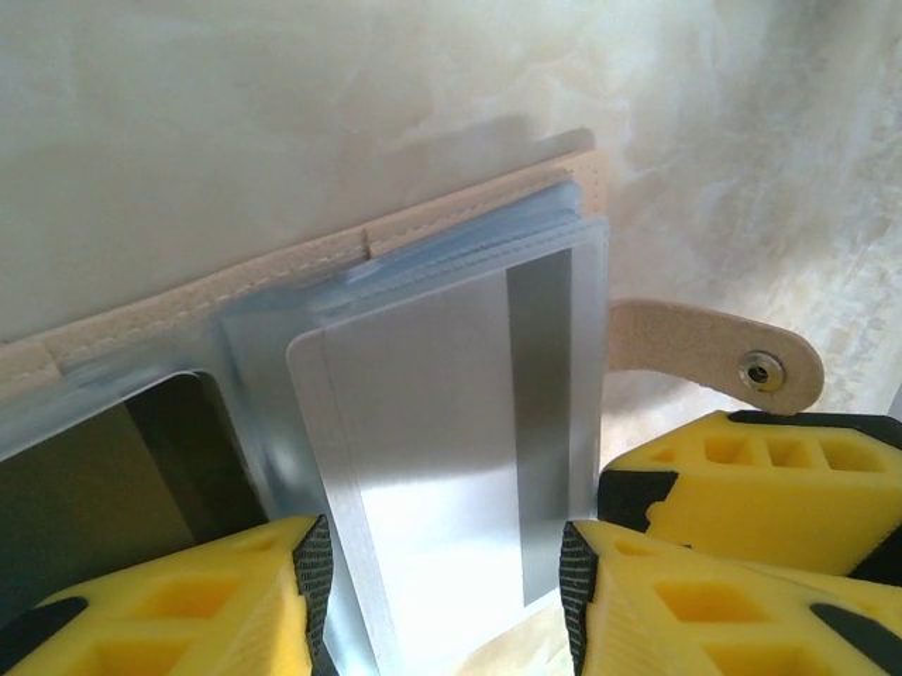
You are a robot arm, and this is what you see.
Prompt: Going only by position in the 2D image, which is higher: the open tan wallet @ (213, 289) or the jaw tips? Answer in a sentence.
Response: In the 2D image, the open tan wallet @ (213, 289) appears higher than the jaw tips.

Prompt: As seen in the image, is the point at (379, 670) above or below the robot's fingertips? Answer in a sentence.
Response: In the image, the point at (379, 670) is below the robot's fingertips.

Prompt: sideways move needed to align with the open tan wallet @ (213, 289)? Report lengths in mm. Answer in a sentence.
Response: With respect to the gripper tips, the lateral displacement of the open tan wallet @ (213, 289) is 32 millimetres left.

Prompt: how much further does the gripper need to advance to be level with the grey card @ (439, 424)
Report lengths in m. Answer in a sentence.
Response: The approach-axis offset between the TCP and the grey card @ (439, 424) is 0.006 metres.

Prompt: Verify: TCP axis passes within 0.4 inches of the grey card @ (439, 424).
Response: No.

